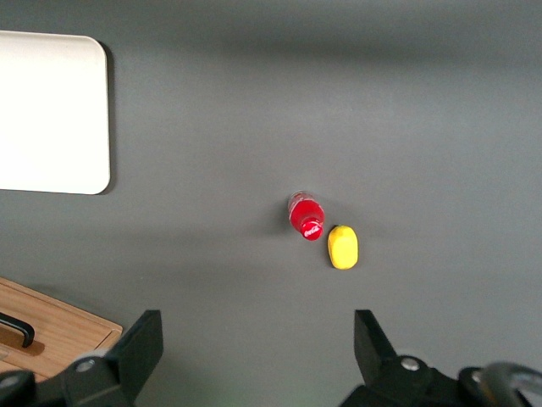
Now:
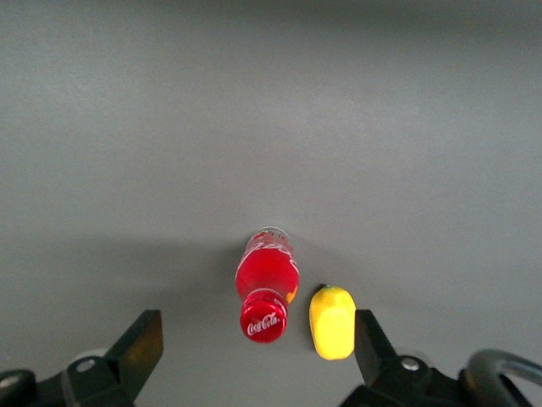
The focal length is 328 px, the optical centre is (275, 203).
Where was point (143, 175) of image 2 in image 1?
[220, 161]
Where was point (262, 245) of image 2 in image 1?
[303, 198]
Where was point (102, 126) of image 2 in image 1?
[194, 132]
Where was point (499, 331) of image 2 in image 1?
[447, 250]
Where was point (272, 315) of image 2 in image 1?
[316, 227]
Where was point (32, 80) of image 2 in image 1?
[148, 104]
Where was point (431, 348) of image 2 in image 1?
[404, 263]
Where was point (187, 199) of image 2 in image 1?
[249, 175]
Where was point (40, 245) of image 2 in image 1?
[157, 208]
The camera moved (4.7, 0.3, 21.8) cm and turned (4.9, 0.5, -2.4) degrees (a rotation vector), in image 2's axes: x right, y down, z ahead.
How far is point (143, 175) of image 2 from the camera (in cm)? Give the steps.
Match in image 1: (220, 161)
Lens distortion: small
With the camera's turn undone = (220, 161) rotated by (-4.9, -0.5, 2.4) degrees = (219, 187)
Parallax in x = 219 − 143 = 76 px
Pixels from centre = 219 − 275 = -56 px
Depth = (focal length × move right − pixels from centre × move ahead) / parallax = (328 × 4.7 − (-56) × 21.8) / 76 = (1541.6 − (-1220.8)) / 76 = 2762.4 / 76 = 36.3 cm
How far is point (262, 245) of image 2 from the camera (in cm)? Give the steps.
Match in image 1: (303, 198)
Lens distortion: small
With the camera's turn undone = (303, 198) rotated by (-4.9, -0.5, 2.4) degrees = (300, 227)
Parallax in x = 300 − 262 = 38 px
Pixels from centre = 300 − 275 = 25 px
Depth = (focal length × move right − pixels from centre × move ahead) / parallax = (328 × 4.7 − 25 × 21.8) / 38 = (1541.6 − 545) / 38 = 996.6 / 38 = 26.2 cm
